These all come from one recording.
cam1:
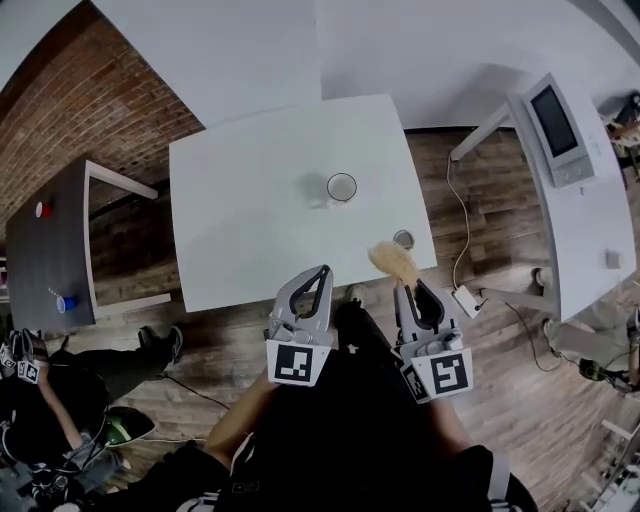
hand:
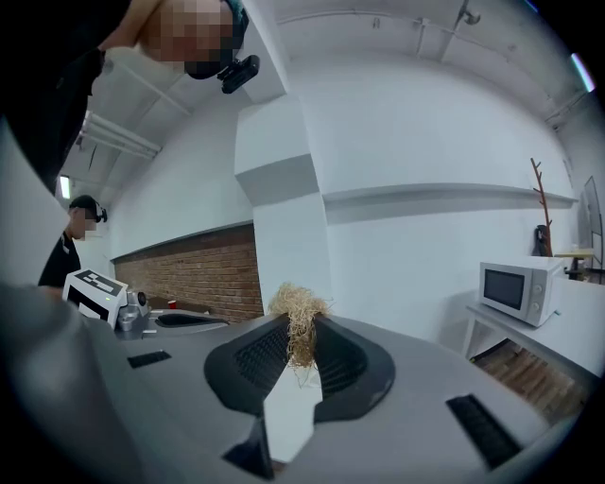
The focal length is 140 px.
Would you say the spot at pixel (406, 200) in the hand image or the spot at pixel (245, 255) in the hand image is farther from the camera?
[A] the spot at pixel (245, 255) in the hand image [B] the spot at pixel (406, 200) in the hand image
[A]
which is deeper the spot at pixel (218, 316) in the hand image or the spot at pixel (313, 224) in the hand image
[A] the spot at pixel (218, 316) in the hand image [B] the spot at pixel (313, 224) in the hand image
[A]
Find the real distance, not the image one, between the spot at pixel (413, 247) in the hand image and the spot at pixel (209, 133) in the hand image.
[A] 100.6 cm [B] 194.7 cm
[B]
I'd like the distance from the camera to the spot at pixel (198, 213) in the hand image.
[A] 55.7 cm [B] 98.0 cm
[B]
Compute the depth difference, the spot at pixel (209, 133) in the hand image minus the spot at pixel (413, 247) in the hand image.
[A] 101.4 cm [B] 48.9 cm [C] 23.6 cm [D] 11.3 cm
[C]
